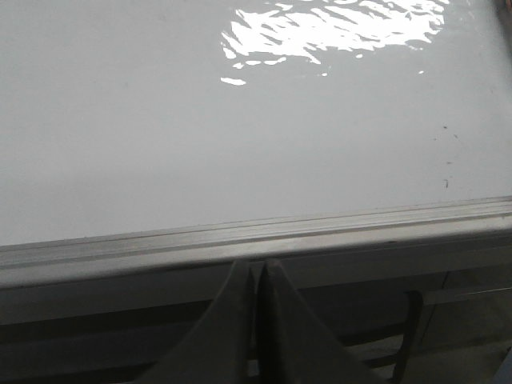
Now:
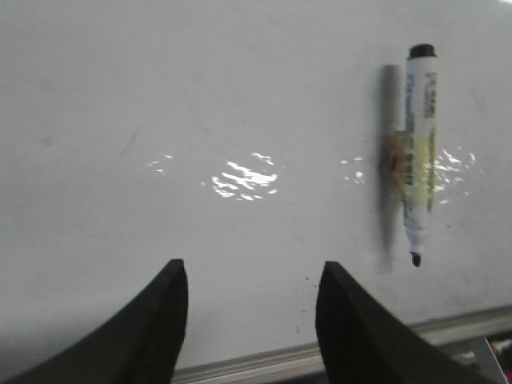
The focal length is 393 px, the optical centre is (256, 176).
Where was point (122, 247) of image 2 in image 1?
[250, 88]
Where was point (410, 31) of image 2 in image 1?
out of view
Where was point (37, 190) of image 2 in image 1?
[176, 36]
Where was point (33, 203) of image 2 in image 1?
[173, 47]
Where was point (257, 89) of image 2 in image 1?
out of view
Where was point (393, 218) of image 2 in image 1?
out of view
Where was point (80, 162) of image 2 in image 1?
[209, 11]
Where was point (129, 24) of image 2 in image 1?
out of view
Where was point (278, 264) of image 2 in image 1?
[407, 109]
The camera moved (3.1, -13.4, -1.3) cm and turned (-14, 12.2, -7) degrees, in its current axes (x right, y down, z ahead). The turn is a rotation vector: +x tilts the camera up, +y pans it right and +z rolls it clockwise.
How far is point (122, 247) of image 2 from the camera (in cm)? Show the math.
Same point in image 1: (250, 88)
Lens distortion: small
Without the rotation = (250, 88) rotated by (14, -12.2, 7) degrees = (179, -30)
Shift in y = -30 - 247 = -277 px
Pixels from centre = -30 - 176 = -206 px
Depth = (focal length · move down - pixels from centre · move ahead) / shift = (393 · (-13.4) - (-206) · (-1.3)) / (-277) = (-5266.2 - 267.8) / (-277) = -5534 / (-277) = 20.0 cm
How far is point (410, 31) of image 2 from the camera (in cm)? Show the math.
Same point in image 1: out of view, so can't triangulate
Estimated depth ≈ 23.9 cm
